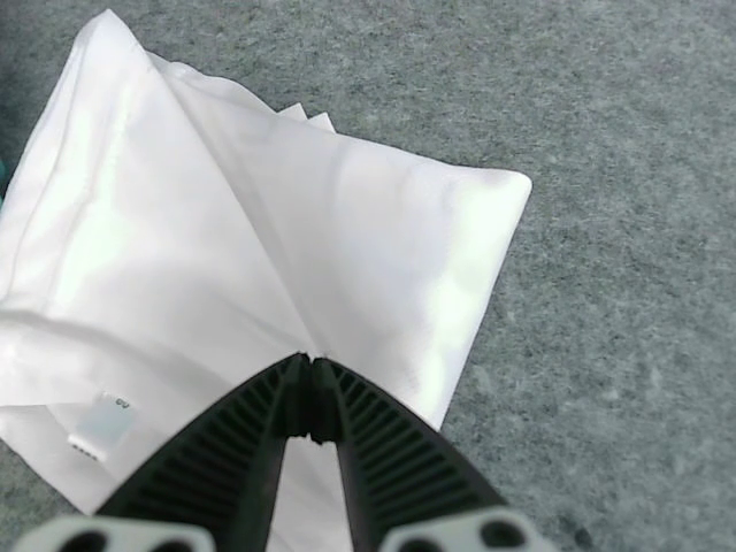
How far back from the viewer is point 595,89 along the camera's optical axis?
209mm

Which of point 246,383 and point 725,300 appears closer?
point 246,383

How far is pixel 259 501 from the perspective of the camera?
3.58 inches

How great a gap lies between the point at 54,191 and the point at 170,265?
0.145 ft

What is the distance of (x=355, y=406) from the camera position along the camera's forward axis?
0.352ft

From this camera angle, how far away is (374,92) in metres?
0.216

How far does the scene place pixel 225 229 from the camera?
0.537 feet

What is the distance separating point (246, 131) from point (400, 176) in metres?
0.055

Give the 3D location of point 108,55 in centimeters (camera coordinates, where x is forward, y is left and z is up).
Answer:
(17.0, 8.1, 6.9)

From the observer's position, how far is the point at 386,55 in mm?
222

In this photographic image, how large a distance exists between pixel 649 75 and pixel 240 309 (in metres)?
0.185

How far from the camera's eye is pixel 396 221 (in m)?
0.164

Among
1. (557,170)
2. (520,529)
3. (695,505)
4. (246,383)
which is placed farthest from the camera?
(557,170)

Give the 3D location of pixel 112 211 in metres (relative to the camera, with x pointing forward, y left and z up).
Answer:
(0.163, 0.077, 0.018)

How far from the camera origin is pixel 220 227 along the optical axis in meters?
0.164

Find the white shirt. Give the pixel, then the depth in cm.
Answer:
(380, 252), 16.2 cm

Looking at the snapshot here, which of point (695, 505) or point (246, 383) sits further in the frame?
point (695, 505)
